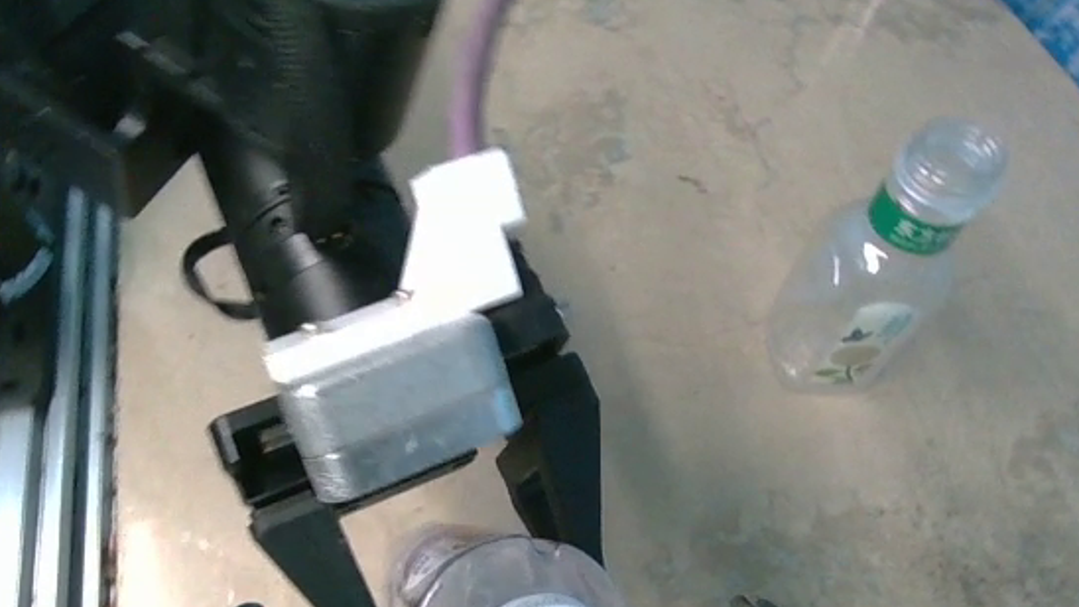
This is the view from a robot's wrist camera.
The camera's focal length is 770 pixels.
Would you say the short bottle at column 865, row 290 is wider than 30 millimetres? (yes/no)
yes
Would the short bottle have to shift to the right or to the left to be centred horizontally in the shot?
left
